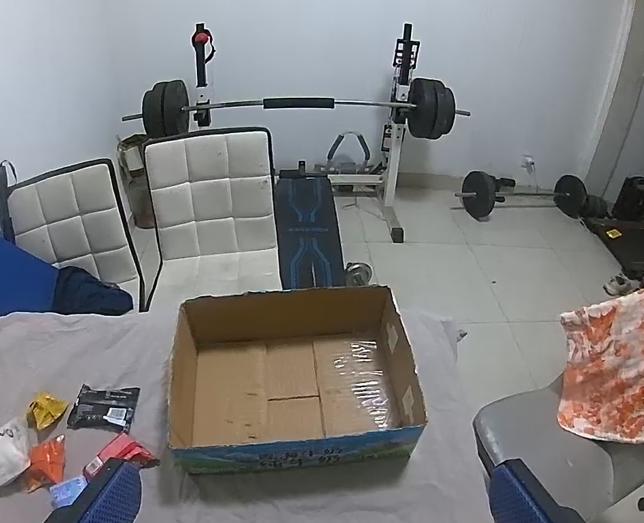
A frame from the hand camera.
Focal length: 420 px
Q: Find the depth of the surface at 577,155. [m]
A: Around 2.489 m.
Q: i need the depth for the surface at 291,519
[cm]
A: Somewhere near 47.6 cm.
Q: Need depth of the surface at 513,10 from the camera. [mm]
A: About 1840 mm from the camera.
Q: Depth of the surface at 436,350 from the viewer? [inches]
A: About 28.2 in.
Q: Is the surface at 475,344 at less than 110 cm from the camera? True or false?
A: false
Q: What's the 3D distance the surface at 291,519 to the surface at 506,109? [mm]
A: Straight line: 2498 mm.
